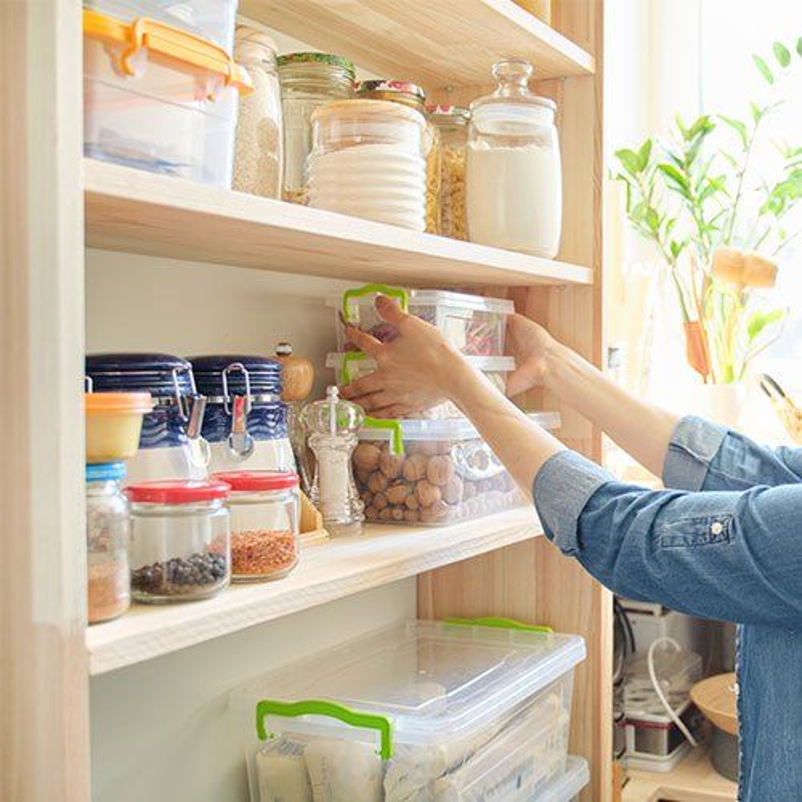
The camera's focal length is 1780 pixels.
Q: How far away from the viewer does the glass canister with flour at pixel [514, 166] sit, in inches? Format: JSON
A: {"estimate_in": 78.2}
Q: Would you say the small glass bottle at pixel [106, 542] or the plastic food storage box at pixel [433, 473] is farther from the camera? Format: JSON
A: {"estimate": "plastic food storage box"}
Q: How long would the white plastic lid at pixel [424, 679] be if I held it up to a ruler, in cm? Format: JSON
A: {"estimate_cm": 38.4}
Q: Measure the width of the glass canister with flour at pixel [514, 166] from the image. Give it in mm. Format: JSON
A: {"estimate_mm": 103}
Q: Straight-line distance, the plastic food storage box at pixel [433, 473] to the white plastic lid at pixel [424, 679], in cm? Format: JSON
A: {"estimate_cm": 24.0}
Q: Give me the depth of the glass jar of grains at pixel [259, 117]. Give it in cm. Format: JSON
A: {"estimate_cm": 169.0}
